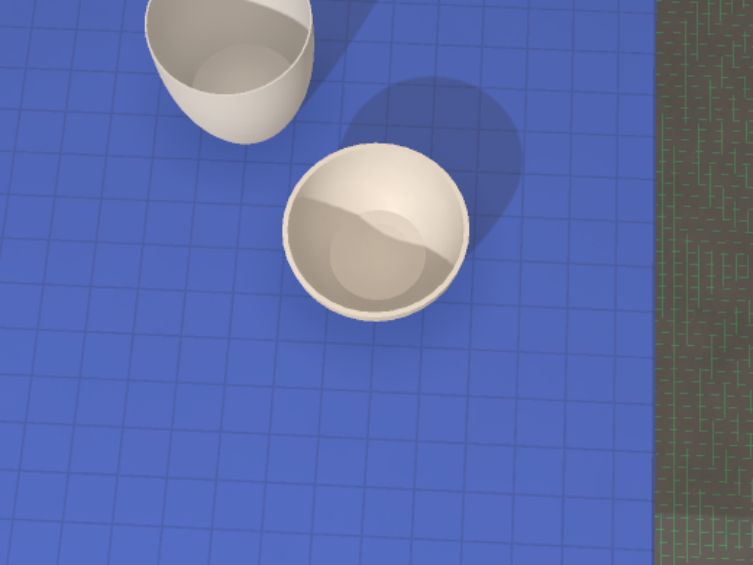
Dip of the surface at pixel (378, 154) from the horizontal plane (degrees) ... 78°
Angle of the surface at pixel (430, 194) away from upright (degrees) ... 27°
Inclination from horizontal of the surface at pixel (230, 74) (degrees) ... 0°
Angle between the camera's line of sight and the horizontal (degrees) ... 70°
